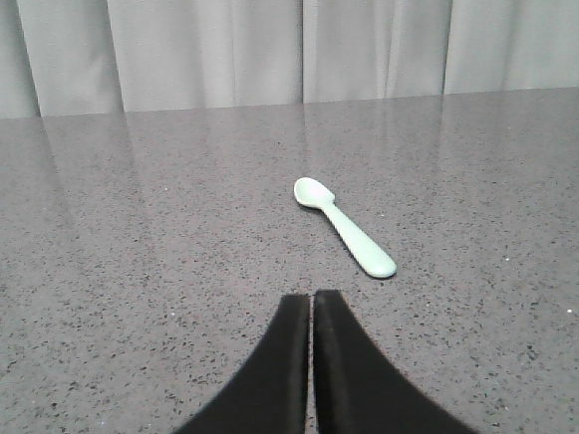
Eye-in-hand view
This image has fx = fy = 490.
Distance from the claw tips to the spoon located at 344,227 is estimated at 25.5 cm.
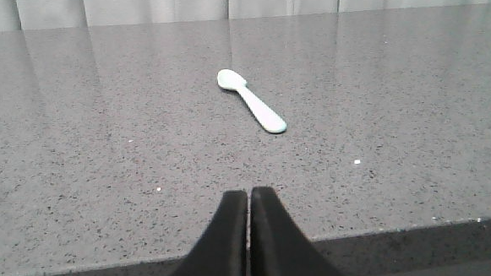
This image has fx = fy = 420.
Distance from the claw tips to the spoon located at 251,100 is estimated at 32.4 cm.
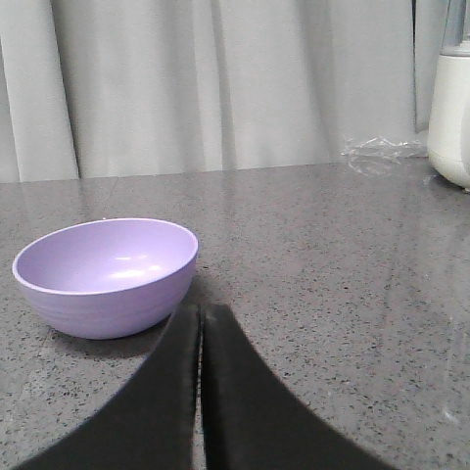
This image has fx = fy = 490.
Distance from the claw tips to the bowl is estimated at 29.6 cm.
